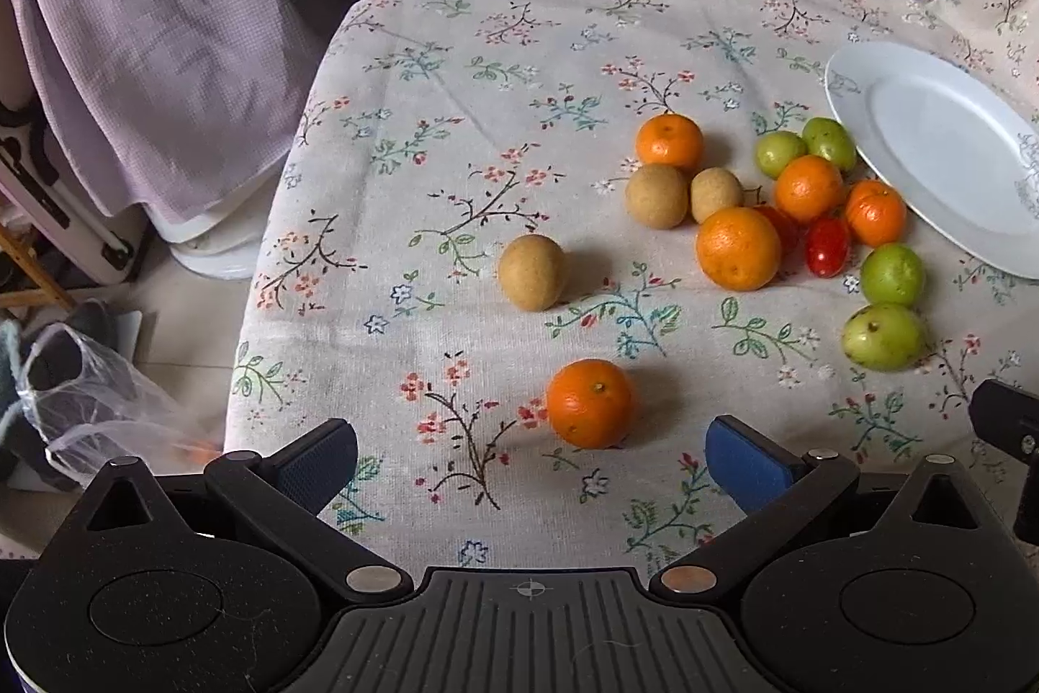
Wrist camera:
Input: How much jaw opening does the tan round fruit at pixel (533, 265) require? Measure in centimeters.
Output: 2.5 centimeters.
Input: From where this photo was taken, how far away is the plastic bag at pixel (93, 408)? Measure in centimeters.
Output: 39.0 centimeters.
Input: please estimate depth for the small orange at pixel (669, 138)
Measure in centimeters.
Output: 22.9 centimeters.
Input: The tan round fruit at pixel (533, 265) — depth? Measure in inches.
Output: 7.7 inches.
